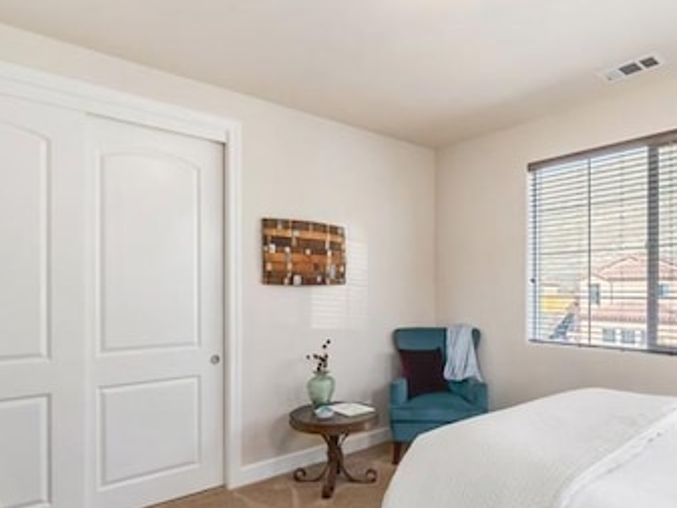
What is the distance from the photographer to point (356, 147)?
13.3 feet

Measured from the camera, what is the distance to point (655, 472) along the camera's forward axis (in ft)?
4.58

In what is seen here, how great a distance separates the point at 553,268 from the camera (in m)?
3.57

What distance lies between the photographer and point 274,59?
297 centimetres

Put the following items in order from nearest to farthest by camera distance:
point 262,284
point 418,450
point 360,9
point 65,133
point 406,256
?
point 418,450 < point 360,9 < point 65,133 < point 262,284 < point 406,256

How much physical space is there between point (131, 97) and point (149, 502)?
2.31 metres

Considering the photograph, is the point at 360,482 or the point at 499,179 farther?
the point at 499,179

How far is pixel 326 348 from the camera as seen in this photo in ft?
12.3

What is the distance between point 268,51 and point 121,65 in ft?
2.77

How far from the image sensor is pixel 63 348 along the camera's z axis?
2785 mm

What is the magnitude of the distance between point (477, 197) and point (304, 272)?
1.58m

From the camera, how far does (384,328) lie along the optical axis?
4.09 m

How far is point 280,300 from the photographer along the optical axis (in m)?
3.56

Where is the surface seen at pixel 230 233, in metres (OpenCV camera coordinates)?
(-0.65, -0.10, 3.38)

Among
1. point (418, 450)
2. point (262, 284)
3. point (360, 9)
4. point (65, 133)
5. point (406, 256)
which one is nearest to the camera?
point (418, 450)

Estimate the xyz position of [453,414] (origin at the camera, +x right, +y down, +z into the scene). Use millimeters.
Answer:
(809, 1121, 3344)

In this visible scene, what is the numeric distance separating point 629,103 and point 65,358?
358 centimetres

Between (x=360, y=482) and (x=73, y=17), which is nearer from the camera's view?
(x=73, y=17)

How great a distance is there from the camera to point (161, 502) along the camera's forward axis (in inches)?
119

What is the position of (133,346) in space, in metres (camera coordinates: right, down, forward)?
(-1.14, 0.55, 3.03)

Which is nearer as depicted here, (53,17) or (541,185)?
(53,17)

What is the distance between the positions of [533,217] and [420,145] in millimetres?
1212

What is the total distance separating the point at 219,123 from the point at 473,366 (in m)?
2.45
